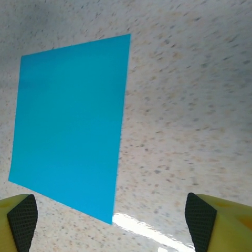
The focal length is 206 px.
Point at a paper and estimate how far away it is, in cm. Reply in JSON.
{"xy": [71, 121], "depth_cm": 24.3}
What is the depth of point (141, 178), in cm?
18.8
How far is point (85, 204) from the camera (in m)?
0.22
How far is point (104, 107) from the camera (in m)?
0.21
